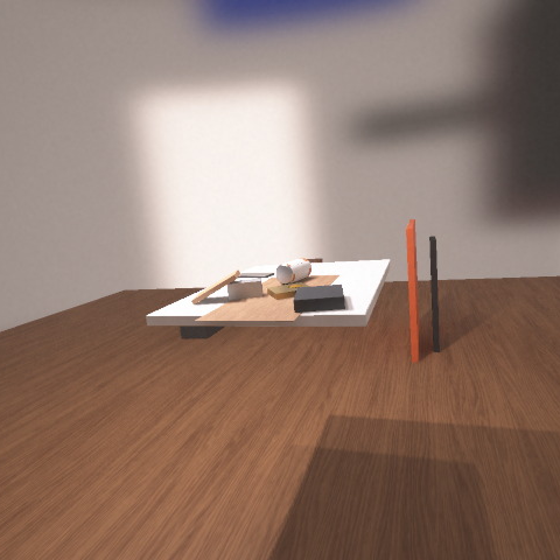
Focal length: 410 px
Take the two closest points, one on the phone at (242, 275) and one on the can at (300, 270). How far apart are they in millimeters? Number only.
111
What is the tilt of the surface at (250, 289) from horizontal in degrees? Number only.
90
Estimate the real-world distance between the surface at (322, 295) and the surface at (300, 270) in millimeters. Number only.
345
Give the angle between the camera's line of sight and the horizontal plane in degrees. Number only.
10
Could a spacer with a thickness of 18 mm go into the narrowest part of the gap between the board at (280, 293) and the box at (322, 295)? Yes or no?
yes
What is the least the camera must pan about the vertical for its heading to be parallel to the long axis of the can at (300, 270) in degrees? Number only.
35
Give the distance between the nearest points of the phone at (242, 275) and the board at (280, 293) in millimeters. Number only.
253
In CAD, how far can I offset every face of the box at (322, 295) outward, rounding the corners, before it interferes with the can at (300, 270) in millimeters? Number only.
185
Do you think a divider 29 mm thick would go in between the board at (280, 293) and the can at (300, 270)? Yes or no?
yes
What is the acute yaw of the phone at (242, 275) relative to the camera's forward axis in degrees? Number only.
62
